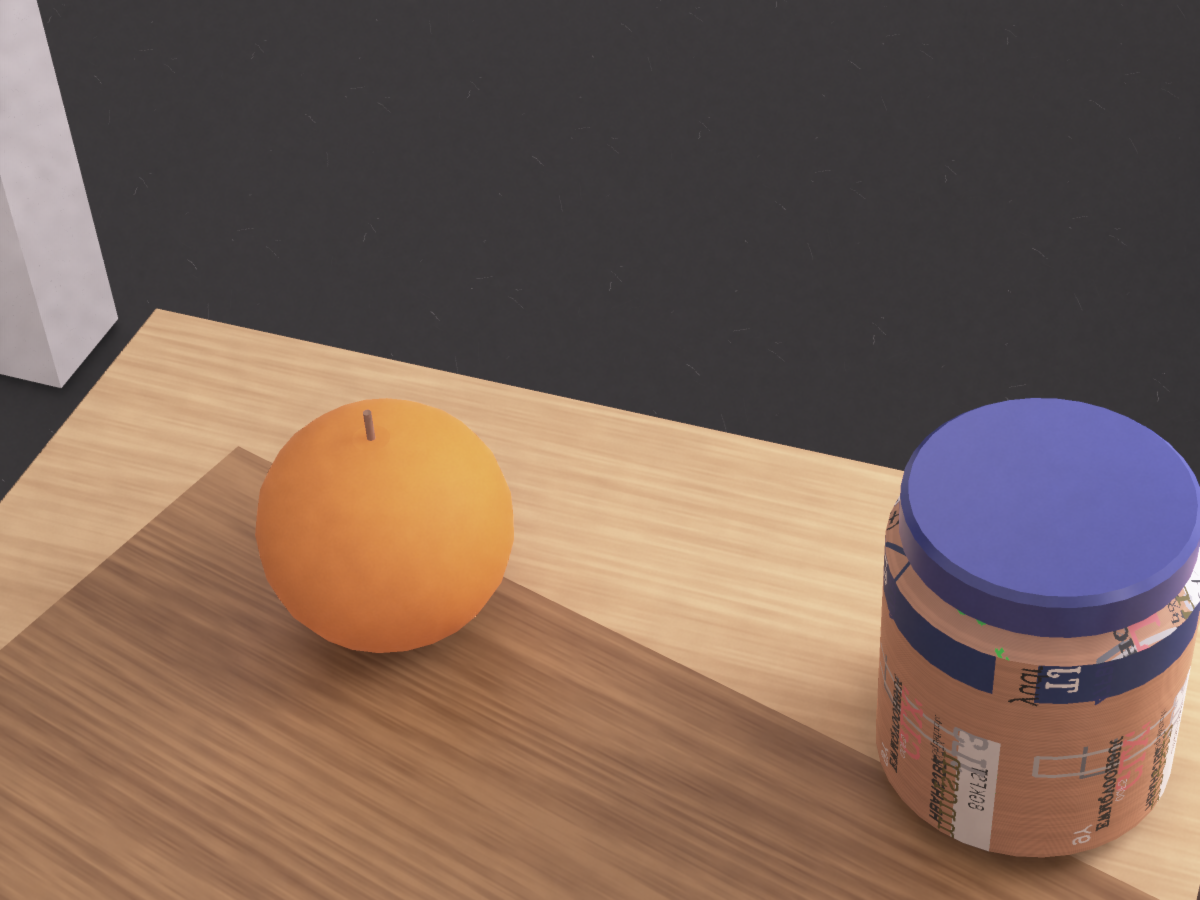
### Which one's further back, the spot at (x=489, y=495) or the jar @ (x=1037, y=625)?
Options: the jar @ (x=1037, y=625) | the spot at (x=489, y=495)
the spot at (x=489, y=495)

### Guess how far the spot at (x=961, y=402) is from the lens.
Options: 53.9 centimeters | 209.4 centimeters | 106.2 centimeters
209.4 centimeters

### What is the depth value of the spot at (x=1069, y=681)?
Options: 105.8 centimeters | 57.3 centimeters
57.3 centimeters

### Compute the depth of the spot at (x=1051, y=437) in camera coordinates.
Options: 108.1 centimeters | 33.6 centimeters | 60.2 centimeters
60.2 centimeters

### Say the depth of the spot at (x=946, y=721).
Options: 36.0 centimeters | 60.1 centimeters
60.1 centimeters

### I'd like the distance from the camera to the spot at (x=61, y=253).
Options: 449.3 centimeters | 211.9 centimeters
211.9 centimeters

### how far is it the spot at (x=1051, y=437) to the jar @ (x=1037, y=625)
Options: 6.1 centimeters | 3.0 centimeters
6.1 centimeters

